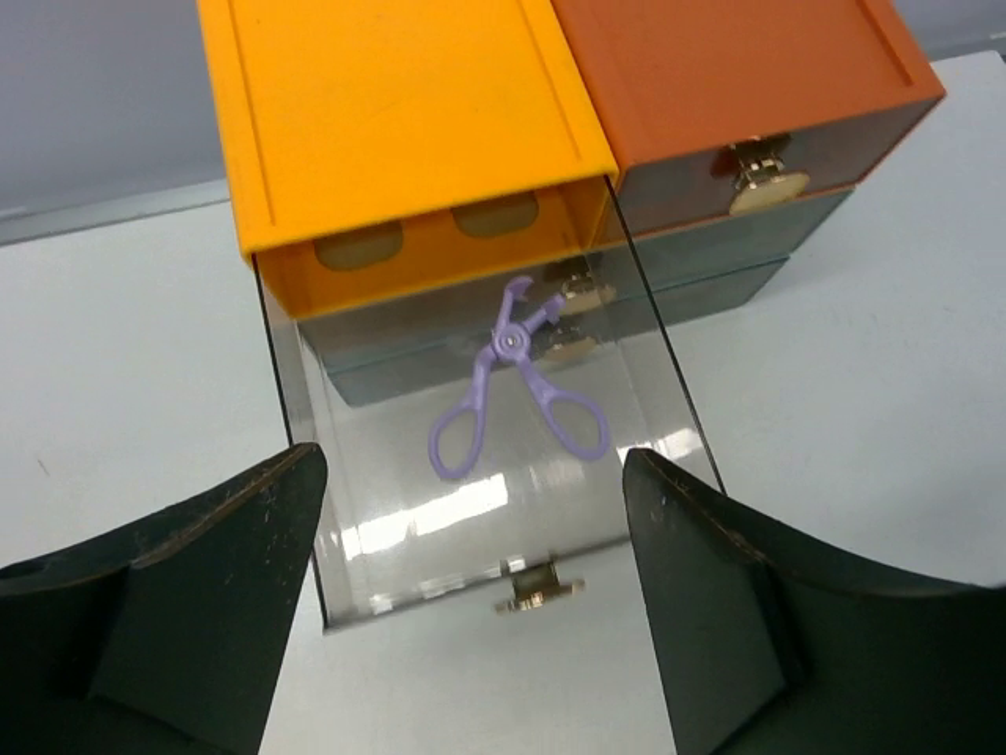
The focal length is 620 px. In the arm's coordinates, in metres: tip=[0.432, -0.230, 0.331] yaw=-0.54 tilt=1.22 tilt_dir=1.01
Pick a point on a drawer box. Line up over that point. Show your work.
Drawer box: at (393, 110)
Where the gripper would land: (459, 552)
Offset right in the image ≈ -0.036 m
Offset up in the image ≈ 0.171 m
Image right, in the arm's axes = (cos(yaw), sin(yaw)) = (cos(-0.54), sin(-0.54)) = (0.858, -0.514)
Image up, in the arm's axes = (-sin(yaw), cos(yaw)) = (0.514, 0.858)
Move = offset right · image right + offset up · image up = -0.036 · (0.858, -0.514) + 0.171 · (0.514, 0.858) = (0.057, 0.165) m
Goal = tip + move = (0.432, -0.230) + (0.057, 0.165) = (0.489, -0.065) m
Length of the move = √(0.057² + 0.165²) = 0.175 m
Already lined up (within 0.02 m)? 0.175 ≥ 0.02, so no
